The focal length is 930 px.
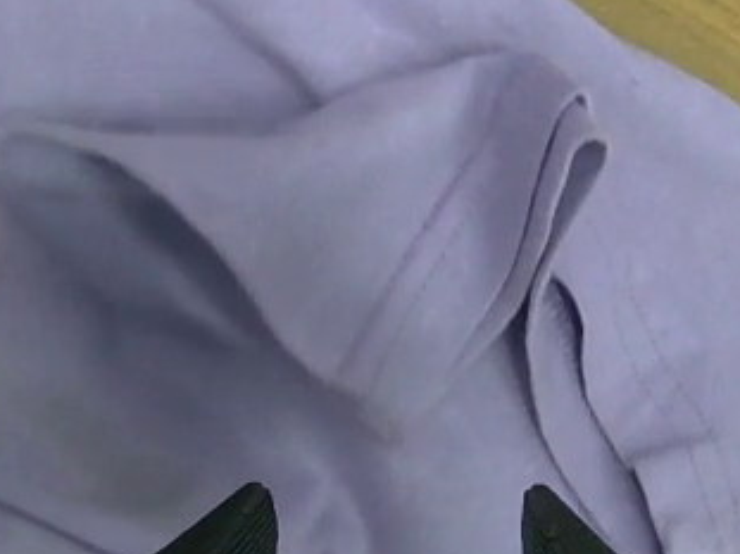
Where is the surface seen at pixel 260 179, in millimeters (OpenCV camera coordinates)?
(-18, -16, 160)

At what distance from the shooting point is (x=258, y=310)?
173 mm

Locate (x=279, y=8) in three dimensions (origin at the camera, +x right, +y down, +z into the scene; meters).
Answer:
(-0.016, -0.049, 0.179)

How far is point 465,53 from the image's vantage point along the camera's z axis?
18.6 cm

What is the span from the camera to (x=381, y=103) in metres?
0.17

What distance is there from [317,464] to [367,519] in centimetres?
1.6

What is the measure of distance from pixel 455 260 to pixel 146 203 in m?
0.06

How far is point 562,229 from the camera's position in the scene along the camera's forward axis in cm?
17.4

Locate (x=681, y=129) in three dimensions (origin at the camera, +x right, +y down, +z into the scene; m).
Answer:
(0.066, -0.031, 0.197)

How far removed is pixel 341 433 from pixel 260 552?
0.05 meters

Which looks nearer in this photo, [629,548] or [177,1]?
[177,1]

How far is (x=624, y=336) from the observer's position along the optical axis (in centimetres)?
19.8

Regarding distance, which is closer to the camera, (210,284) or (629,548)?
(210,284)

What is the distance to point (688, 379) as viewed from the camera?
207 mm

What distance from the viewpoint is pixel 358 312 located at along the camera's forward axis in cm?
17.0

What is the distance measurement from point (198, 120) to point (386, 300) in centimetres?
4.8

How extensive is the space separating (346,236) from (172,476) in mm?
55

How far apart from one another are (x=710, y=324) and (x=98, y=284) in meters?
0.13

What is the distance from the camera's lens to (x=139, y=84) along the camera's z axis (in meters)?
0.17

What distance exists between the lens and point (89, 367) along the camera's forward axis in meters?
0.17
